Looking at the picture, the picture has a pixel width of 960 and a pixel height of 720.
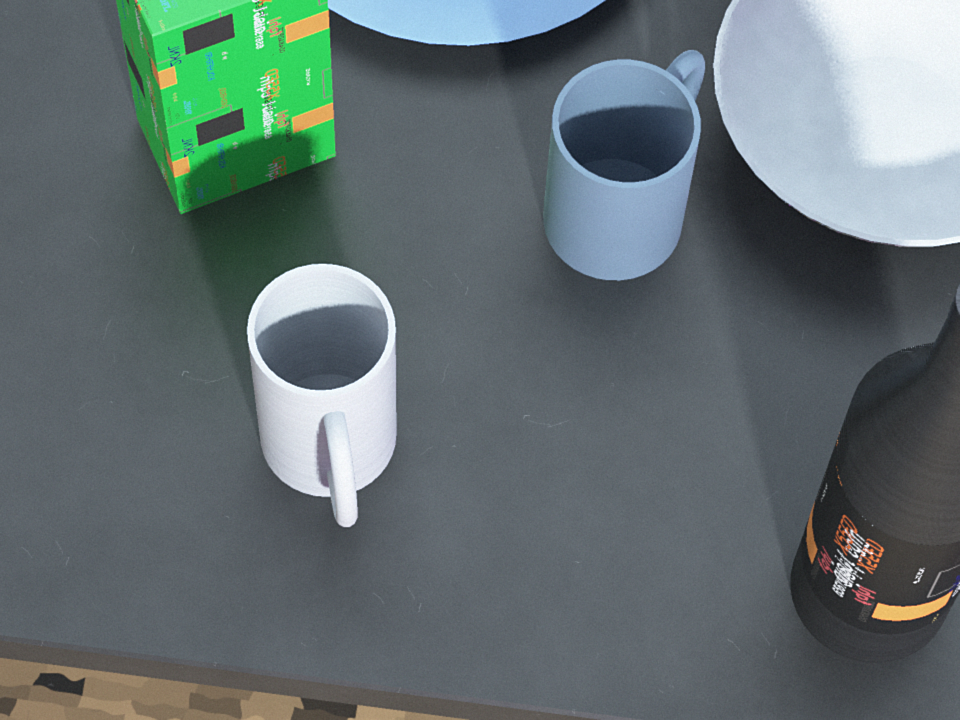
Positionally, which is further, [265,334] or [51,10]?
[51,10]

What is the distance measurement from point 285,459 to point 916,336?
321mm

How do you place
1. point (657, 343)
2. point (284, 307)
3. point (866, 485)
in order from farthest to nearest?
point (657, 343) → point (284, 307) → point (866, 485)

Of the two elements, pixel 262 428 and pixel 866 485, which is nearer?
pixel 866 485

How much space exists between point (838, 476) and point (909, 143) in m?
0.296

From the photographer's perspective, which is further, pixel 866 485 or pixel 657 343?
pixel 657 343

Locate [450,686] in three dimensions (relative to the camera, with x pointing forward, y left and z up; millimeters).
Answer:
(1245, 14, -152)

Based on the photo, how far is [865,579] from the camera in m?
1.170

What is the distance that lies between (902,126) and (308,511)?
14.48 inches

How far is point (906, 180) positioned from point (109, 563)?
1.459 feet

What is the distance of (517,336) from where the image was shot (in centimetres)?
132.4

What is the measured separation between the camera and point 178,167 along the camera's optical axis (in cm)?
130.7

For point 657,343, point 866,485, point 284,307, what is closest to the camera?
point 866,485

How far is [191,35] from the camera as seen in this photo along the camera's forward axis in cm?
121.1

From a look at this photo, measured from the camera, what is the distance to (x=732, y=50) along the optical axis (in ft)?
4.442

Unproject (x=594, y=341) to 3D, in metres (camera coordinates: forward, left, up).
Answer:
(1.323, -0.057, 0.009)

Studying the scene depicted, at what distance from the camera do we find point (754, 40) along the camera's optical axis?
136.9cm

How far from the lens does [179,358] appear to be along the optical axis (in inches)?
51.73

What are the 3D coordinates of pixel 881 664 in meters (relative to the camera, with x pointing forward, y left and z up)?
(1.255, -0.188, -0.143)

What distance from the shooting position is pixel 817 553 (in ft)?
3.932

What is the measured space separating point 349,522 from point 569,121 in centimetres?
23.3

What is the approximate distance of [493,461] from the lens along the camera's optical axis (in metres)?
1.294

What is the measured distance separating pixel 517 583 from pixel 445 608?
36 mm
